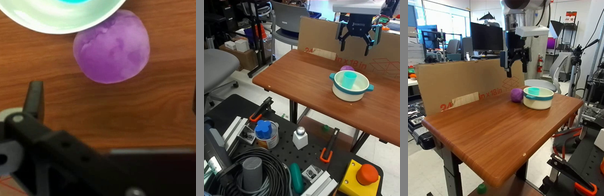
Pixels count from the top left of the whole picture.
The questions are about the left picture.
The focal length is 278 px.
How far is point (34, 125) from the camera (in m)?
0.110
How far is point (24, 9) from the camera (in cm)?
24.5
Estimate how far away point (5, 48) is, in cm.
29.1
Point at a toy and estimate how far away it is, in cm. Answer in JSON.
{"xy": [112, 52], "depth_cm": 22.1}
